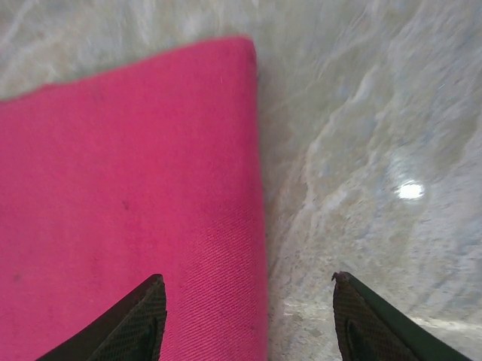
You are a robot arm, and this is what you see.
[request] Would moving the gripper 5.9 centimetres in its pointing direction leave it still before the cloth at [131, 177]?
[reply] Yes
[request] so is the cloth at [131, 177] left of the tool tip or what
[reply] Yes
